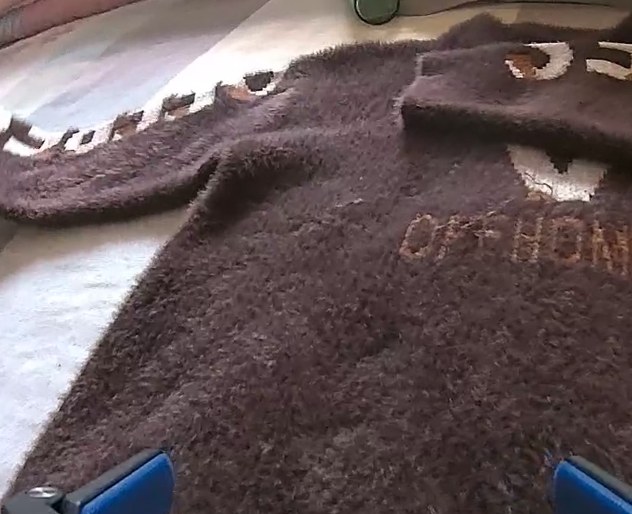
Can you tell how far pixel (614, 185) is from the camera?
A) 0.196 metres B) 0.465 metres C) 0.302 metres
C
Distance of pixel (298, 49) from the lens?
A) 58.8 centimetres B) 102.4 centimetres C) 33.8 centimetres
A
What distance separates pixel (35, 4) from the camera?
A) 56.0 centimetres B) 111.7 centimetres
B
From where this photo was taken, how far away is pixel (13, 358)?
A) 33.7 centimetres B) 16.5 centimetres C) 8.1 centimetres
A
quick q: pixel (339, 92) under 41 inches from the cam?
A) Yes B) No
A
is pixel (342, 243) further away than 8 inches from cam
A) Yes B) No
A
